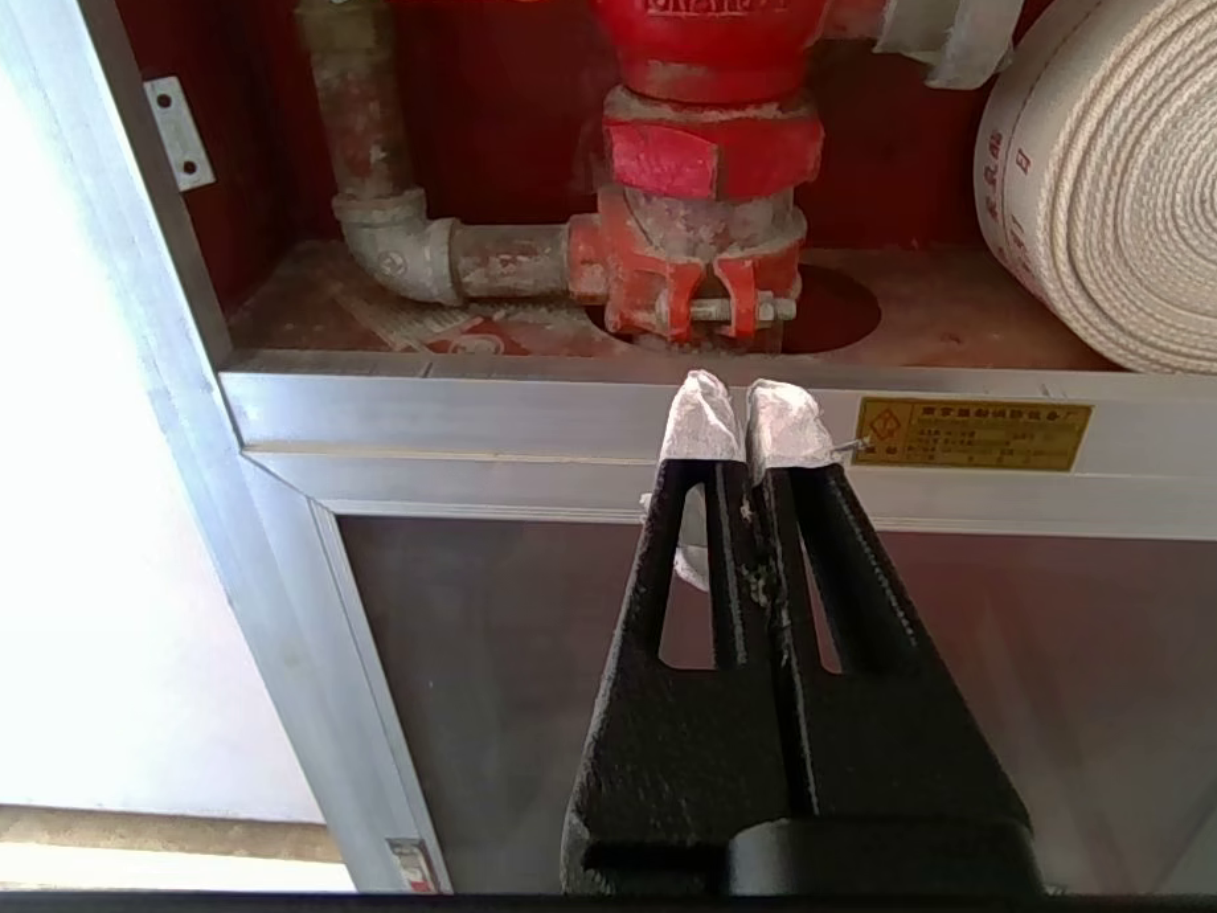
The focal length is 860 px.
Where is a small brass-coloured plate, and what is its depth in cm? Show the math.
Location: (979, 434)
Edges: (858, 430), (1080, 438)
Span in pixels = √((1080 - 858)² + (438 - 430)²) = 222 px
True span ≈ 9.2 cm
Distance = focal length × true span / span in pixels = 860 × 9.2 / 222 = 35.6 cm
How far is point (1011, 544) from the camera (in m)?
0.387
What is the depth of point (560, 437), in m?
0.363
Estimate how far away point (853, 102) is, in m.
0.435
